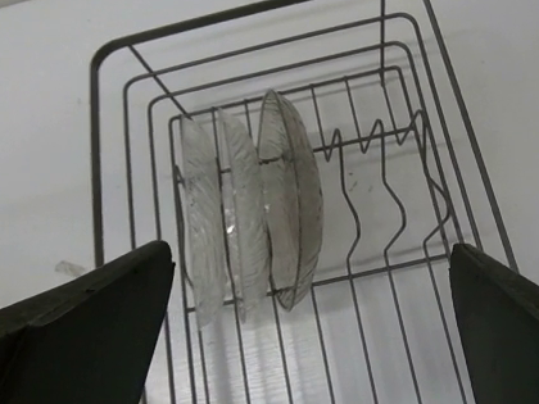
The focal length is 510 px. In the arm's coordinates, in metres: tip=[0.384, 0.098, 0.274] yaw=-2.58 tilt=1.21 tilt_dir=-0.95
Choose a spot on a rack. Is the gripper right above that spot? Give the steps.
Rack: at (279, 4)
Going straight down, the gripper lands at: (372, 323)
Offset right in the image ≈ -0.055 m
Offset up in the image ≈ 0.215 m
Image right, in the arm's axes = (cos(yaw), sin(yaw)) = (cos(-2.58), sin(-2.58)) = (-0.846, -0.533)
Image up, in the arm's axes = (-sin(yaw), cos(yaw)) = (0.533, -0.846)
Move = offset right × image right + offset up × image up = -0.055 × (-0.846, -0.533) + 0.215 × (0.533, -0.846) = (0.161, -0.153) m
New position = tip + move = (0.384, 0.098) + (0.161, -0.153) = (0.545, -0.055) m
Length of the move = √(0.161² + (-0.153)²) = 0.222 m
Lined up (within 0.02 m)? 0.222 ≥ 0.02, so no
